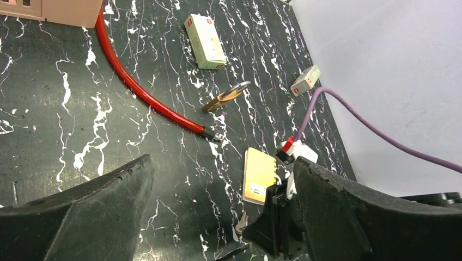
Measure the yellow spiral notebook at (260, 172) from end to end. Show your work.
Physical size: about 10.9 cm
Edges: (258, 203), (262, 152)
Apparent size = sqrt((262 - 258)^2 + (203 - 152)^2) = 51 px
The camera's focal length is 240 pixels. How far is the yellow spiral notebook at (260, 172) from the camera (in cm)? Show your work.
Distance = focal length * physical size / apparent size = 240 * 10.9 / 51 = 51.3 cm
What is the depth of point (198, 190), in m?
0.397
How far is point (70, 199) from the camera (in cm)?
7.7
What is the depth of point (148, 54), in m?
0.426
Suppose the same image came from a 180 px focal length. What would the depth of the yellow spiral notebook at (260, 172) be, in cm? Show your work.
Distance = focal length * physical size / apparent size = 180 * 10.9 / 51 = 38.5 cm
